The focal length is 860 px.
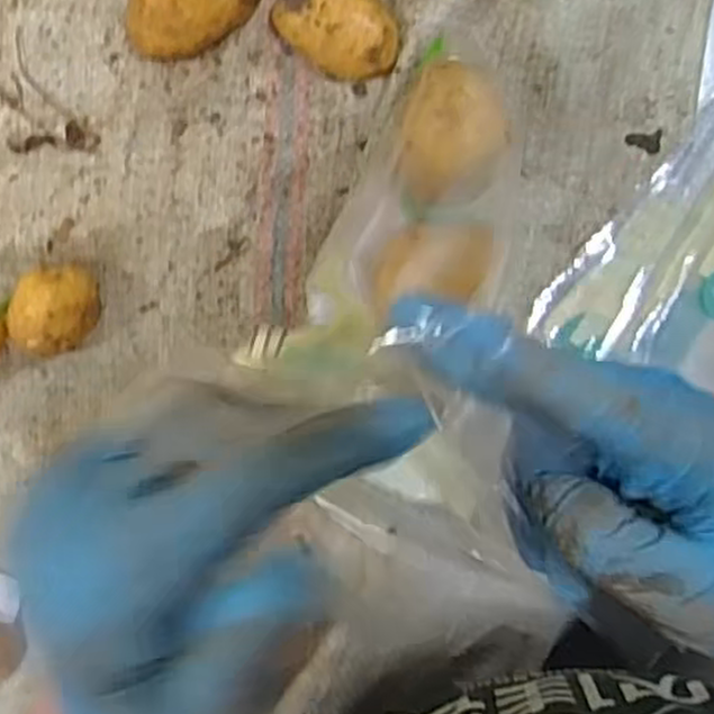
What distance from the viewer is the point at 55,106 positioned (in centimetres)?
46.1

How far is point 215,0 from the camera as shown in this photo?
0.426m

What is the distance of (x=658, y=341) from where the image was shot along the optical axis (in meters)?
0.510

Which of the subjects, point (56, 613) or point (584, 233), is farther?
point (584, 233)

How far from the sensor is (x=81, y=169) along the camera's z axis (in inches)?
18.68

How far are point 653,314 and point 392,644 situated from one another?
239mm

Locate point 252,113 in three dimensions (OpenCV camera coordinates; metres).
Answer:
(-0.059, -0.138, 0.476)

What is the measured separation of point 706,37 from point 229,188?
27.8cm

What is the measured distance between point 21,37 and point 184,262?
15.0 centimetres

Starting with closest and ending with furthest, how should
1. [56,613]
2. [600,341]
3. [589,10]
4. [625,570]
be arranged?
[56,613]
[625,570]
[589,10]
[600,341]

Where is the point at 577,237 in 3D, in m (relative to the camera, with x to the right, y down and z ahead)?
(0.126, -0.069, 0.500)

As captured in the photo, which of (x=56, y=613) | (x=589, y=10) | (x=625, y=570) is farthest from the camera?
(x=589, y=10)

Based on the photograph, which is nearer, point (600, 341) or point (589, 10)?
point (589, 10)

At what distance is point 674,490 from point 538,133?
300 mm

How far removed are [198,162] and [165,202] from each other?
0.097 feet

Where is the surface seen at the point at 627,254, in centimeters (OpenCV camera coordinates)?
(15.5, -6.0, 50.1)

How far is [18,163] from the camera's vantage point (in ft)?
1.547

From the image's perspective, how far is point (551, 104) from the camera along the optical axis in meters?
0.474

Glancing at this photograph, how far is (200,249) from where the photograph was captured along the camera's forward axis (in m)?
0.488

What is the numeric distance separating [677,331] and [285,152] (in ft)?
0.819

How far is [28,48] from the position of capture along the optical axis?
45.4 centimetres

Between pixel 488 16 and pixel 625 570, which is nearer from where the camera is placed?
pixel 625 570

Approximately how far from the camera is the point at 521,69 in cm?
47.3
